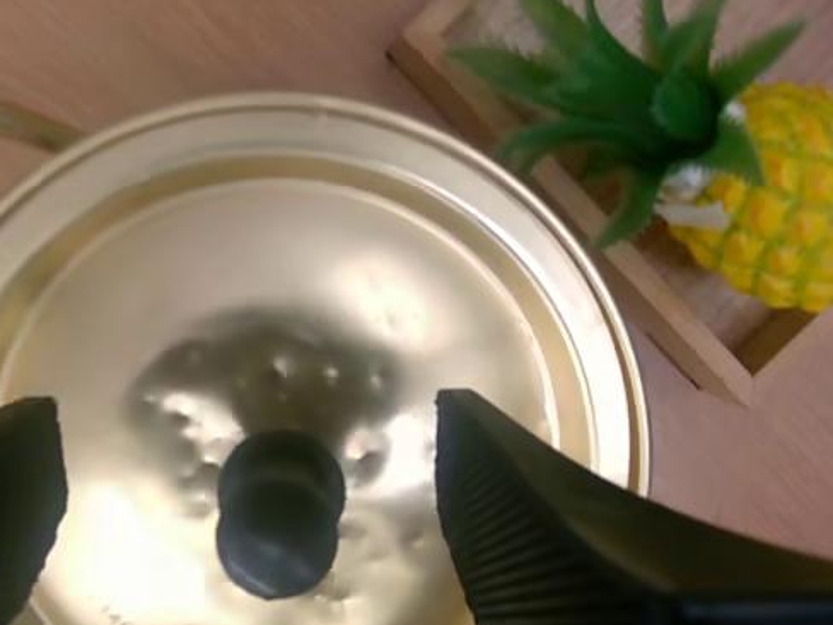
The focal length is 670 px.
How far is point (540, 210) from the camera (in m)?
0.148
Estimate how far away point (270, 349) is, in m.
0.147
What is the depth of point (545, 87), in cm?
16.4
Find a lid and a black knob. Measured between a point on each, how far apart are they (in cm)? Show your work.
Lid: at (282, 270), depth ≈ 14.8 cm
Black knob: at (277, 511), depth ≈ 12.2 cm
Gap across the image ≈ 4.4 cm
Depth gap = 14.8 − 12.2 = 2.6 cm
Distance = √(gap across the image² + depth gap²) = √(4.4² + 2.6²) = 5.1 cm
